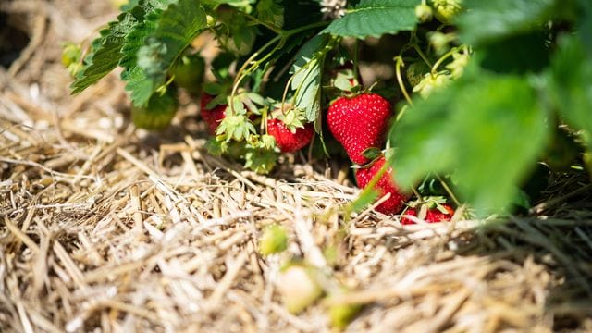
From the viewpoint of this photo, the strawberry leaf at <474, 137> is 33.8cm away.
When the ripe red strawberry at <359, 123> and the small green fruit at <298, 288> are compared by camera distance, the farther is the ripe red strawberry.
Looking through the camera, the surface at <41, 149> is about 52.7cm away.
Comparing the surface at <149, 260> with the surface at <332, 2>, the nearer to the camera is the surface at <149, 260>.
